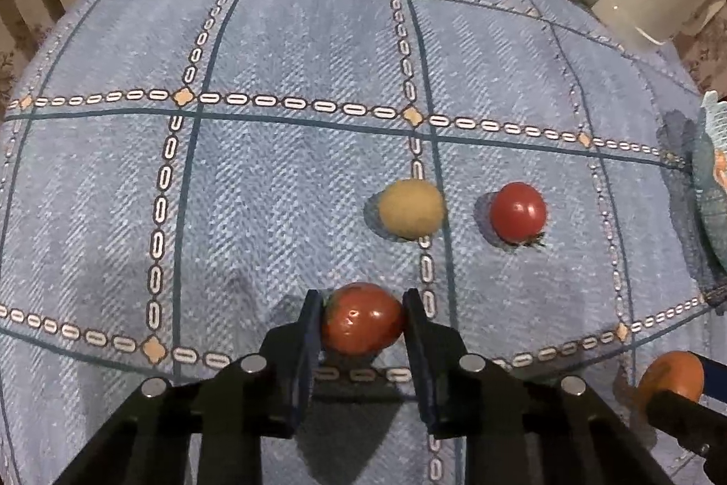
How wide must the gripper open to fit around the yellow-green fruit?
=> My estimate is 2.8cm.
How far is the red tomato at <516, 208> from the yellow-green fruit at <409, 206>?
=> approx 5.3cm
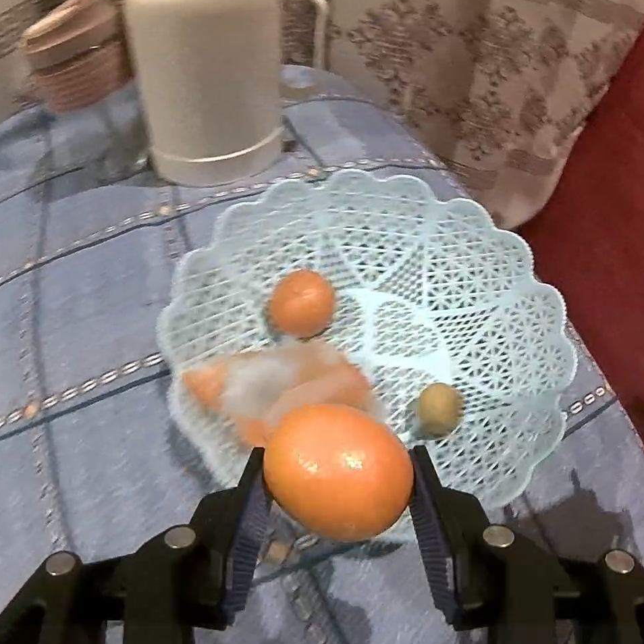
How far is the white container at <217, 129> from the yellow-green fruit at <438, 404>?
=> approx 25.7cm
